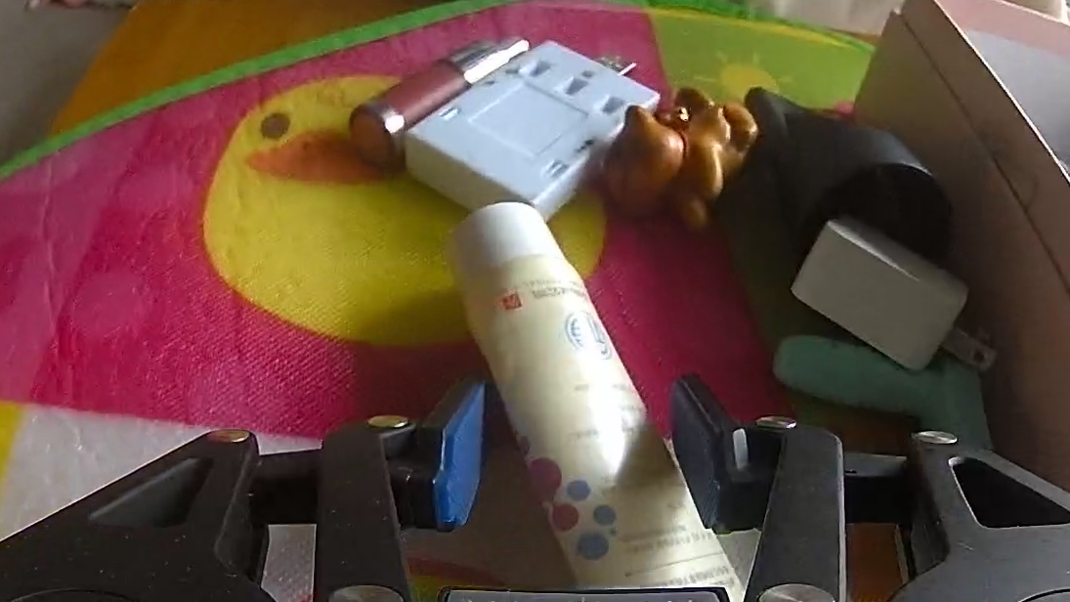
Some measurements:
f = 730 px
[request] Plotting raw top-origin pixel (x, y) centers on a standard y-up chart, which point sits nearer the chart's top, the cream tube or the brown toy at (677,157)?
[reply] the cream tube
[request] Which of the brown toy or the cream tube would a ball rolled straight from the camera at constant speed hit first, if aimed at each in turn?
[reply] the cream tube
